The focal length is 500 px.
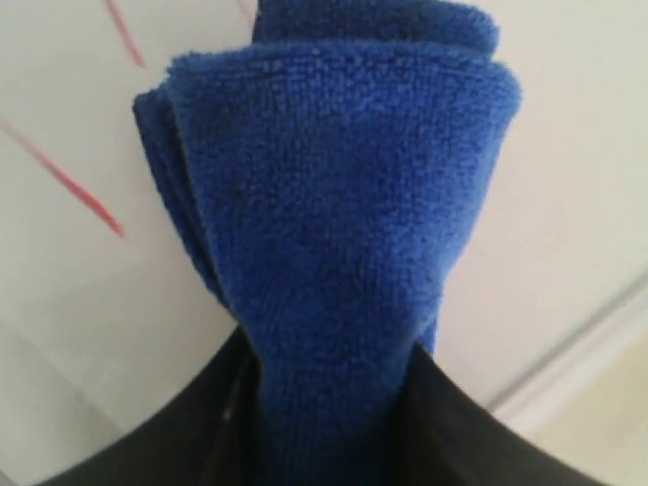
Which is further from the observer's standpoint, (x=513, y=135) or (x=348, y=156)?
(x=513, y=135)

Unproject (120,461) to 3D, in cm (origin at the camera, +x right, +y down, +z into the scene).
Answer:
(-2.6, 3.0, 6.4)

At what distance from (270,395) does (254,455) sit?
0.01 meters

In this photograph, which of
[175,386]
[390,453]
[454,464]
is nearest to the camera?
[454,464]

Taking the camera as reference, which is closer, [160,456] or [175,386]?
[160,456]

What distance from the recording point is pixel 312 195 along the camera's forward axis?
2.90 inches

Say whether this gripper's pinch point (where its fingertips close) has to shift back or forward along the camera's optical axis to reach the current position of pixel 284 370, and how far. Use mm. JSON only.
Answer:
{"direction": "back", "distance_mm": 43}

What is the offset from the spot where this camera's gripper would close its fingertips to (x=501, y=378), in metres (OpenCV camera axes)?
(0.056, 0.016, 0.036)

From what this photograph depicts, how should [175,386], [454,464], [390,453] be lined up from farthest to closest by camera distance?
[175,386] > [390,453] > [454,464]

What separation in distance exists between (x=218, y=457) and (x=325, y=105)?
50mm

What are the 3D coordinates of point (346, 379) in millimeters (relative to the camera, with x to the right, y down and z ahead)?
(4, 24, 77)

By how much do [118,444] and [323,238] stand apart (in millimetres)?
40

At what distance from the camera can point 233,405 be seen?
0.08 metres

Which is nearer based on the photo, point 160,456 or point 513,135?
point 160,456

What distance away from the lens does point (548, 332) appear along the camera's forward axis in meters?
0.16

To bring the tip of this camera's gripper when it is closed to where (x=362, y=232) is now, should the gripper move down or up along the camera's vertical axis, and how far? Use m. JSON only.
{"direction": "up", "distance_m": 0.030}

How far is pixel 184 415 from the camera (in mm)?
77

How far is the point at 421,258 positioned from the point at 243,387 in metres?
0.04

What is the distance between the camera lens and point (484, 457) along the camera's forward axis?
0.218 feet

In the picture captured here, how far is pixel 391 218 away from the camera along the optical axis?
0.248 ft

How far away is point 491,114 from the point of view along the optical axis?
0.262 feet

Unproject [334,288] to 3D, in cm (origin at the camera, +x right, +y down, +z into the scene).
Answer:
(0.2, 1.0, 7.6)

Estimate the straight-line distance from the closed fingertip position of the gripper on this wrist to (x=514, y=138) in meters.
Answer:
0.08

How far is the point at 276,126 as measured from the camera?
72mm

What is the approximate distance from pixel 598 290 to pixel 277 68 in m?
0.13

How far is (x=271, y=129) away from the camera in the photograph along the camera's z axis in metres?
0.07
